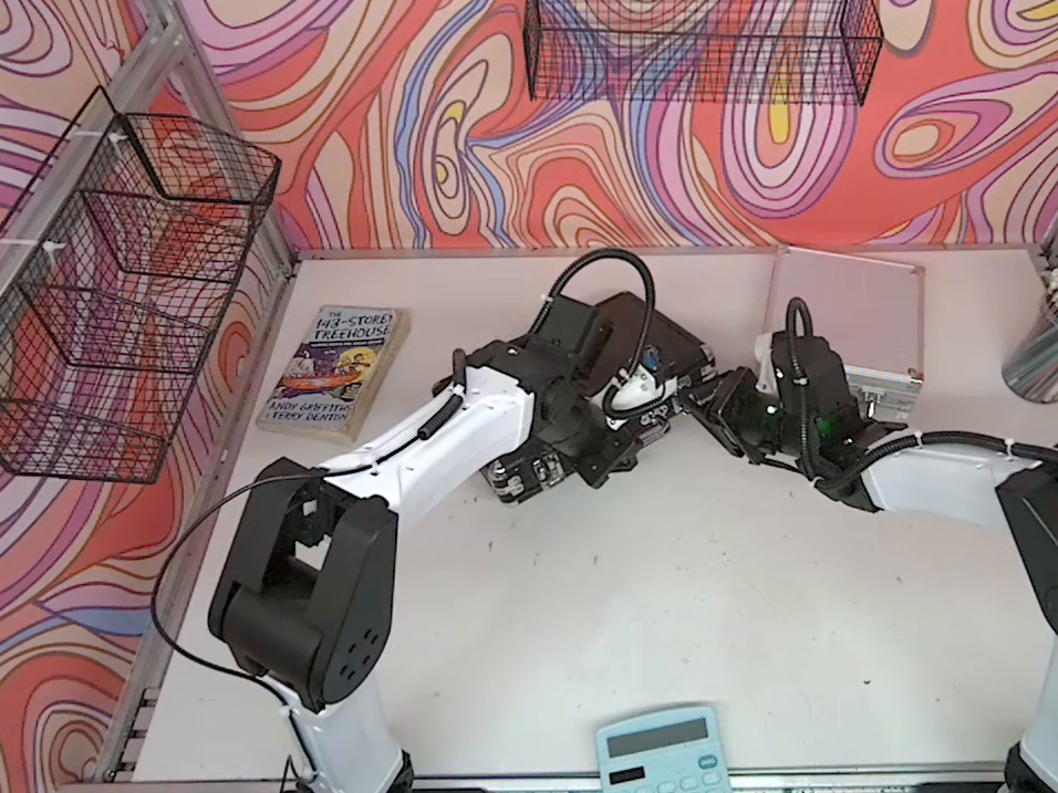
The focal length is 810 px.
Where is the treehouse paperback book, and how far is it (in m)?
(340, 366), 1.054 m
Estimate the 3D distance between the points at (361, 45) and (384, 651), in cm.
75.9
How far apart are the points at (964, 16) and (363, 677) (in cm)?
95.8
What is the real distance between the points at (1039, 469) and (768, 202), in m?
0.71
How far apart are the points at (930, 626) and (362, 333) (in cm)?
78.6
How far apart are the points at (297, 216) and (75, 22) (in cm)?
41.9
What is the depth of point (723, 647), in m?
0.86
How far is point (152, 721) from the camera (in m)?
0.81
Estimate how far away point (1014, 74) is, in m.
1.04
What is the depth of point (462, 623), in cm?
88.0
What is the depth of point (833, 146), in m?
1.13
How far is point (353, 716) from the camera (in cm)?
56.5
